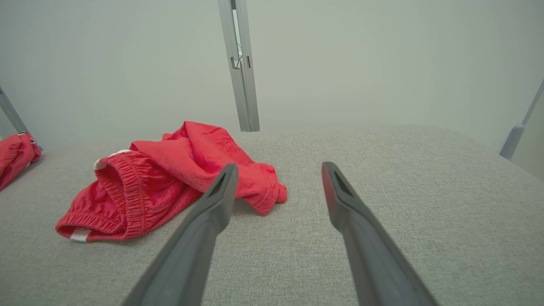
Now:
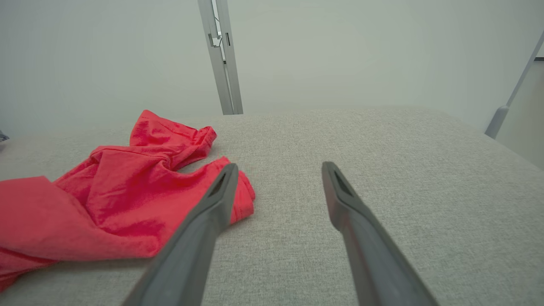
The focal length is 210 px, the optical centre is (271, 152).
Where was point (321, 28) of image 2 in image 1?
[335, 52]
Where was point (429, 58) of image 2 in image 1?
[442, 79]
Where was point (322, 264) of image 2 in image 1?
[342, 273]
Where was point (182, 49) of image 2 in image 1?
[206, 71]
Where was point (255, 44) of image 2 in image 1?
[273, 67]
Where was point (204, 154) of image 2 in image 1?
hidden
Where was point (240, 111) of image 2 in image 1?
[257, 129]
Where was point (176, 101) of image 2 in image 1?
[197, 118]
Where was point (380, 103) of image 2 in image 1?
[393, 122]
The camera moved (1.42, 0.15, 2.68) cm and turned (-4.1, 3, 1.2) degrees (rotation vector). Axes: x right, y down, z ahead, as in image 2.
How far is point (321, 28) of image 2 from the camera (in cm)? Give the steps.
Same point in image 1: (335, 52)
Lens distortion: small
Corrected for the turn = (335, 52) rotated by (4.1, -3, -1.2) degrees = (323, 33)
Shift in y = 33 - 28 = 5 px, too small to triangulate
Estimated depth ~ 60.8 cm
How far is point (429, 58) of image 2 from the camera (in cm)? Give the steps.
Same point in image 1: (442, 79)
Lens distortion: small
Corrected for the turn = (442, 79) rotated by (4.1, -3, -1.2) degrees = (427, 62)
Shift in y = 62 - 58 = 4 px, too small to triangulate
Estimated depth ~ 64.5 cm
